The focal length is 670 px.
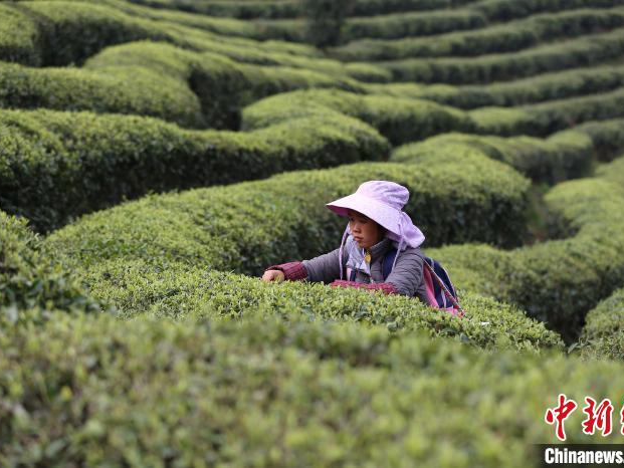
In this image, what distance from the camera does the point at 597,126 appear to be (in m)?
32.7

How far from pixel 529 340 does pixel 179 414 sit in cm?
406

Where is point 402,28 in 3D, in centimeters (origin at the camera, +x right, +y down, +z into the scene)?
(515, -1169, 3793)

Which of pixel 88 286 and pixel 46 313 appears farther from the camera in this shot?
pixel 88 286

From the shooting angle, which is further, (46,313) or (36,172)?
(36,172)

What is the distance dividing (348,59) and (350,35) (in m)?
3.35

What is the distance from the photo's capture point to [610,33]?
41021mm

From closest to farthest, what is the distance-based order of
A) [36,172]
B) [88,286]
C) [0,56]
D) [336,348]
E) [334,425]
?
[334,425], [336,348], [88,286], [36,172], [0,56]

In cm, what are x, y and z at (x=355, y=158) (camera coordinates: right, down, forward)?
(95, -167, 1467)

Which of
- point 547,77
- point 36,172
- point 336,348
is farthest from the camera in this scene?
point 547,77

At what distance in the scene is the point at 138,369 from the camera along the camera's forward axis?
281 cm

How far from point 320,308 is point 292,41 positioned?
3255cm

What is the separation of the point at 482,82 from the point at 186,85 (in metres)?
25.0

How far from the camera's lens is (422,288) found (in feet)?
19.0

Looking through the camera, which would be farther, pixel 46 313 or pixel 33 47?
pixel 33 47

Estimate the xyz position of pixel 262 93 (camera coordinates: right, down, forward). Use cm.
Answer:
(-138, -394, 1882)

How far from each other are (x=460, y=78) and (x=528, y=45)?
747 cm

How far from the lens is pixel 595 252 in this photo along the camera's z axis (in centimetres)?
1287

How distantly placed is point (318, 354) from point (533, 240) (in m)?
14.4

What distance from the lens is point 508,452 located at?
225cm

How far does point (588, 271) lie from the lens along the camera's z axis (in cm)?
1213

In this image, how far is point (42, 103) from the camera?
35.5 feet

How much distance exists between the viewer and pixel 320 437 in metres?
2.37
